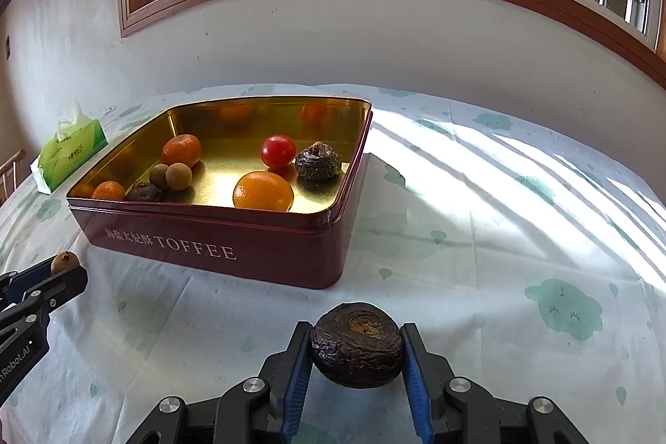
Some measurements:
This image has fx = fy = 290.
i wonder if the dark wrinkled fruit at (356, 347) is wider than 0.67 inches Yes.
